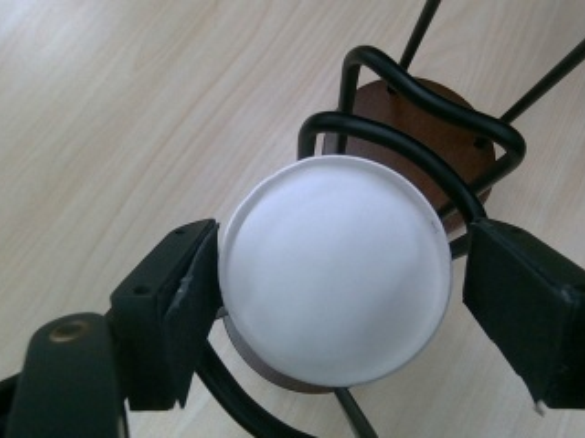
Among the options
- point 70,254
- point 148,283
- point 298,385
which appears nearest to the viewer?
point 148,283

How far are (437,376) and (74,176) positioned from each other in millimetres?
248

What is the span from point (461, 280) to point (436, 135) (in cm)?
9.0

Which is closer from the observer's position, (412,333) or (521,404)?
(412,333)

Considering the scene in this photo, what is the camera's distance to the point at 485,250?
8.8 centimetres

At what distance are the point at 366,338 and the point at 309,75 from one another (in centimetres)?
22.0

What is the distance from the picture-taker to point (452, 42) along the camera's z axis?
27.2 cm

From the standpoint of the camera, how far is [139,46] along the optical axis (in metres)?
0.271

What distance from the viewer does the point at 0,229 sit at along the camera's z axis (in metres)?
0.241

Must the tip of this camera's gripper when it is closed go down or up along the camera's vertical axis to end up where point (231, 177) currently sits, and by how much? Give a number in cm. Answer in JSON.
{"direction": "up", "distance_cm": 3.2}

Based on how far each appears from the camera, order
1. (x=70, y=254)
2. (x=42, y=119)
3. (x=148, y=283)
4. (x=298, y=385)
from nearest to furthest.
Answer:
1. (x=148, y=283)
2. (x=298, y=385)
3. (x=70, y=254)
4. (x=42, y=119)

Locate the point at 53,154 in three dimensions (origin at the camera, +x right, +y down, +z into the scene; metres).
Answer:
(-0.150, -0.041, 0.252)

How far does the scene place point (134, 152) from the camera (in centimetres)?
25.2

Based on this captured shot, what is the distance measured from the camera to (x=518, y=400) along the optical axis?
0.216m

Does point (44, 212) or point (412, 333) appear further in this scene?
point (44, 212)

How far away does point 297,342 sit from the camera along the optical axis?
8.2 centimetres

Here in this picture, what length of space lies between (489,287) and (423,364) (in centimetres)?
15.3

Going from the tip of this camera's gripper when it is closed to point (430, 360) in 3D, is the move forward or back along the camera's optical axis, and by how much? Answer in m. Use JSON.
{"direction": "forward", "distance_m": 0.110}

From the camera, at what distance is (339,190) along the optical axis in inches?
3.41

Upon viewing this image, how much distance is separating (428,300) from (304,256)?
28 millimetres

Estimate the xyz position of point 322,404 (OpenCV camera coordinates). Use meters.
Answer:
(0.017, 0.102, 0.217)

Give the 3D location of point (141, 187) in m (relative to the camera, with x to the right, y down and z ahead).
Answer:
(-0.093, -0.020, 0.247)

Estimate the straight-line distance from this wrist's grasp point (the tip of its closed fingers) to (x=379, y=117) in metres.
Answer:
0.157

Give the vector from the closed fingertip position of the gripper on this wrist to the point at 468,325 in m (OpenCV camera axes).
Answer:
(0.089, 0.056, 0.114)

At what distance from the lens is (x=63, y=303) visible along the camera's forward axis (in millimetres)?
230

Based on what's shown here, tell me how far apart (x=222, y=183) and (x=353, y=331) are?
0.593ft

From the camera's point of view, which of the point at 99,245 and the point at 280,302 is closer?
the point at 280,302
